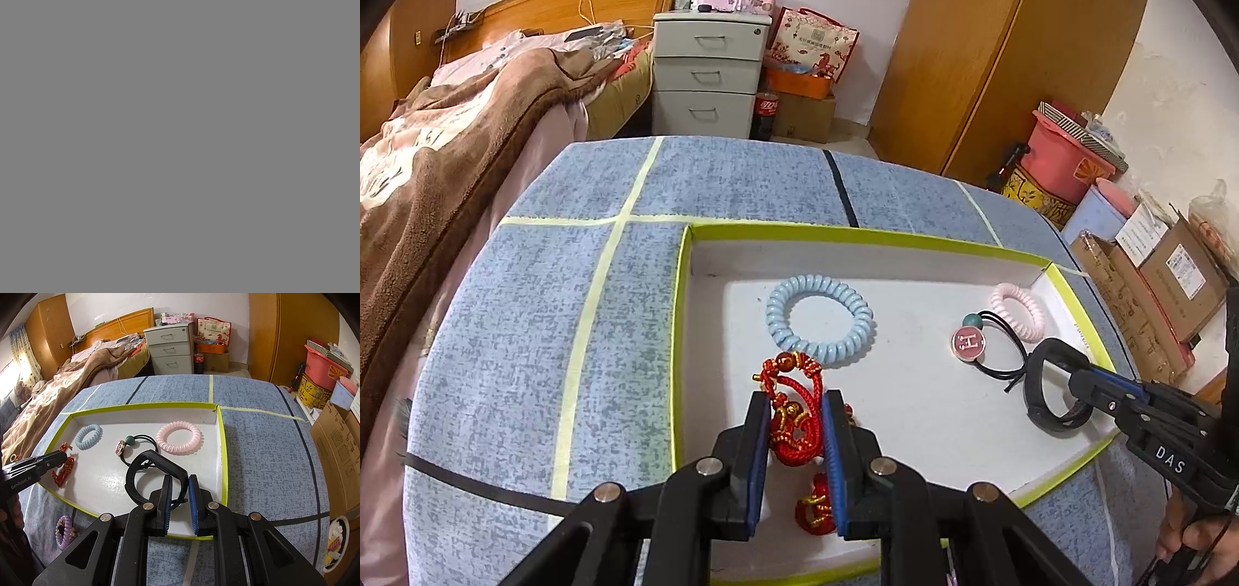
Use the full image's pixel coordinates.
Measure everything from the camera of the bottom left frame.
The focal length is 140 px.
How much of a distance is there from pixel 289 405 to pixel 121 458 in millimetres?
301

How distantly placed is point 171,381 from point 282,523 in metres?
0.306

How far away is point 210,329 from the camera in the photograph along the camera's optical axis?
100.2cm

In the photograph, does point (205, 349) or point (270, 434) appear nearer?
point (270, 434)

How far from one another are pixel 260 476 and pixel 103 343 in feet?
6.386

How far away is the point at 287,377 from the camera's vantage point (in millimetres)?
636

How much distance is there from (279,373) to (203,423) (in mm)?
900

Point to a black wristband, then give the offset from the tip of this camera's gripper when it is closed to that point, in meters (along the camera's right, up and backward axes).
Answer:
(155,473), offset (-0.027, 0.004, -0.022)

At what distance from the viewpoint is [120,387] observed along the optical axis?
29.4 cm

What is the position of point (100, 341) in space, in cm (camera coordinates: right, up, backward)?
(-101.3, 132.9, -120.8)

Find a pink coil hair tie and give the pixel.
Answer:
(179, 438)

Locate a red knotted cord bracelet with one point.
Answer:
(64, 471)

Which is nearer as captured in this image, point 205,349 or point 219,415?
point 219,415

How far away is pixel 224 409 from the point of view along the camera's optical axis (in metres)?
0.204

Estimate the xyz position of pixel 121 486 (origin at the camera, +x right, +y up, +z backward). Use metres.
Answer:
(-0.066, -0.048, -0.145)

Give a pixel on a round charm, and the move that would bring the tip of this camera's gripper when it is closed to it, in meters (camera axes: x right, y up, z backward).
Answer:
(121, 447), offset (-0.073, 0.032, -0.036)

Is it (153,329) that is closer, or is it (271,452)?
(271,452)

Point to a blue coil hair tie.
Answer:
(88, 436)

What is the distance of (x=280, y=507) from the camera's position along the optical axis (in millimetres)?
107

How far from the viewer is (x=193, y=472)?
14.7 centimetres

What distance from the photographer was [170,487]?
96 mm

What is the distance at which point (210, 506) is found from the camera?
0.238 feet

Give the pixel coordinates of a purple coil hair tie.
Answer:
(64, 532)
